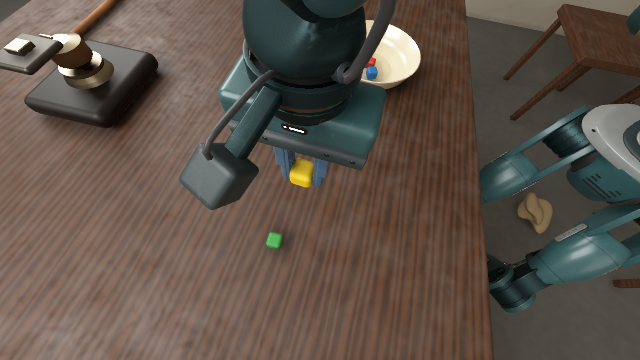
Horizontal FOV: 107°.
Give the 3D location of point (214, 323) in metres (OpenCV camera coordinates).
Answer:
(-0.168, 0.228, 0.376)

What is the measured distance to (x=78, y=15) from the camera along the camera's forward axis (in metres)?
0.673

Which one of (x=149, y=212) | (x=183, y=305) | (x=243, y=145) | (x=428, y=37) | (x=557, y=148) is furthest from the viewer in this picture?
(x=428, y=37)

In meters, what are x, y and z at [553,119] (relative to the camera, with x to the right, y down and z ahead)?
(1.633, -0.423, 1.655)

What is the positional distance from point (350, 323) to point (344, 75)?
0.397m

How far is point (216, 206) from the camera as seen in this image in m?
0.109

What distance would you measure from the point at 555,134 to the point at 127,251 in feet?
3.341

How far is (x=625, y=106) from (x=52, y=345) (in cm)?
120.9

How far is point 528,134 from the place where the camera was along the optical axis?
62.21 inches

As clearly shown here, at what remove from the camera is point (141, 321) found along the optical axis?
0.371 meters

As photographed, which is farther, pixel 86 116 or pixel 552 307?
pixel 552 307

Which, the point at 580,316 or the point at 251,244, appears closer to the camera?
the point at 251,244

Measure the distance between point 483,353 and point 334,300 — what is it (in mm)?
252

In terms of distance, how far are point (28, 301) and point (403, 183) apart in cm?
67.8

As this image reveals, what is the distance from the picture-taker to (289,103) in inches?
4.98

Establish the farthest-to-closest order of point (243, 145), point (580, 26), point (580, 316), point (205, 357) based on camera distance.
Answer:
point (580, 26), point (580, 316), point (205, 357), point (243, 145)

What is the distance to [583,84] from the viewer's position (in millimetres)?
1839

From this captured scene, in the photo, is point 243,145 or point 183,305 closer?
point 243,145

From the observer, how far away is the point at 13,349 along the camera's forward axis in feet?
1.136

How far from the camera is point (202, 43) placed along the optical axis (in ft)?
2.154

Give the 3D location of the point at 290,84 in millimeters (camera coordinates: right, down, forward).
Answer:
(-16, -51, 127)

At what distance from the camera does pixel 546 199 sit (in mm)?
1374

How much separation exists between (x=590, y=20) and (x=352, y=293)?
79.27 inches
